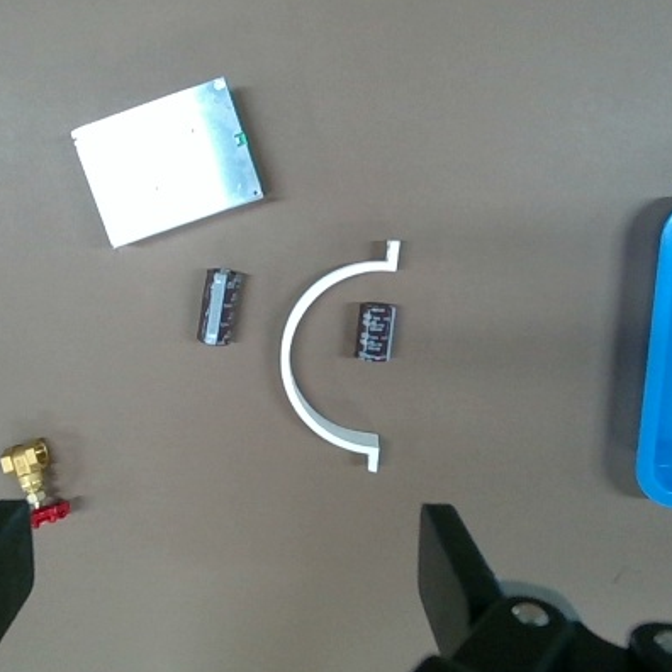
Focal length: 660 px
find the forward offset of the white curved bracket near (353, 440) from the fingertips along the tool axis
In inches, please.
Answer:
About 15.6 inches along the axis.
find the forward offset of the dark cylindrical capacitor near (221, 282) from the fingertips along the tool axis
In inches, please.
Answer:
About 15.1 inches along the axis.
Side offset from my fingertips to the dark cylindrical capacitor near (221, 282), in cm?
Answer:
Roughly 2.8 centimeters left.
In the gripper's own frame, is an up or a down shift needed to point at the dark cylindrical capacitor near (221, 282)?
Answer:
The gripper should go up.
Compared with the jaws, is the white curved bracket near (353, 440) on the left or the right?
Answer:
Right for the white curved bracket near (353, 440).
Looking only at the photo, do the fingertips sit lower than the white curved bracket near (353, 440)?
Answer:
Yes.
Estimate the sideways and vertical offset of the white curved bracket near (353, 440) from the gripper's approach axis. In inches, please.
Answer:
Go 3.3 inches right and 4.0 inches down.
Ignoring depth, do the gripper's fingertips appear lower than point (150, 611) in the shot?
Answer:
No.
